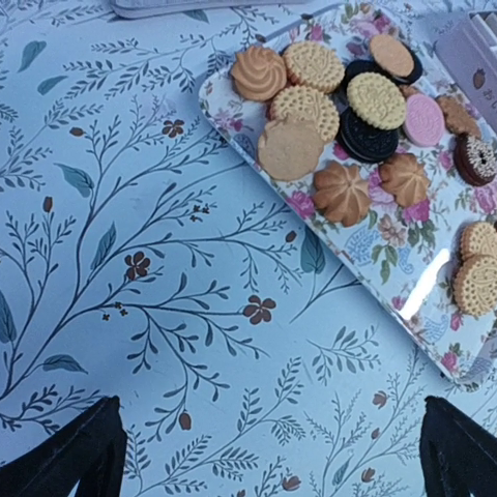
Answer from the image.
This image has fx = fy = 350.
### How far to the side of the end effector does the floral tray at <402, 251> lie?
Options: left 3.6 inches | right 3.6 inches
right 3.6 inches

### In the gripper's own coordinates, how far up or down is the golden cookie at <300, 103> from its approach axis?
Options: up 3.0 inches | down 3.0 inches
up 3.0 inches

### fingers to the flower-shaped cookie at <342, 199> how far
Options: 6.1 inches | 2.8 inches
6.1 inches

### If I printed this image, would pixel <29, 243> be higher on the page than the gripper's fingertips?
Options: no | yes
yes

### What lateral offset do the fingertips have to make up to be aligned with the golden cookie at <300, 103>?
right 0.7 inches

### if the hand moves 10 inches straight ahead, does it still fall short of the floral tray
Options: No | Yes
No

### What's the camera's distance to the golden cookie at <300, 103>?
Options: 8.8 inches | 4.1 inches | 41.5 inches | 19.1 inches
8.8 inches

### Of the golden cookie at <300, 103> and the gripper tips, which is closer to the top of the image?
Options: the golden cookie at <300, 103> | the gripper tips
the golden cookie at <300, 103>

